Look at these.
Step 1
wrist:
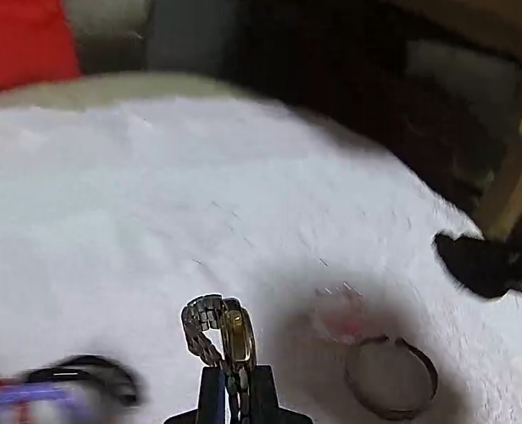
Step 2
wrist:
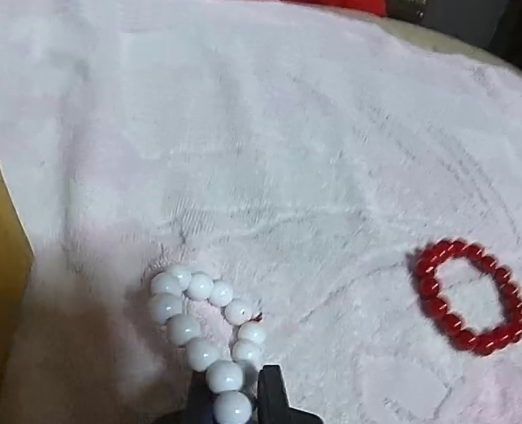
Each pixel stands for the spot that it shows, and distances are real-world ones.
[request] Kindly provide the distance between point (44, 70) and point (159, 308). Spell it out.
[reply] Twenty-six centimetres.
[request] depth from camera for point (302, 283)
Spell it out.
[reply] Seventeen centimetres.
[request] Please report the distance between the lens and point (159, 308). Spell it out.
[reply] Thirteen centimetres.
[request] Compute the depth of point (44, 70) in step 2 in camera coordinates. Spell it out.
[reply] Twenty-nine centimetres.
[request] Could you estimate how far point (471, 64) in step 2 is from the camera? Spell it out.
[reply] Forty-three centimetres.
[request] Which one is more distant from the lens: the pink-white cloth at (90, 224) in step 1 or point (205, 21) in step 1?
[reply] Point (205, 21) in step 1.
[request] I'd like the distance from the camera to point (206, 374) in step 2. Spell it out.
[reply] Eleven centimetres.
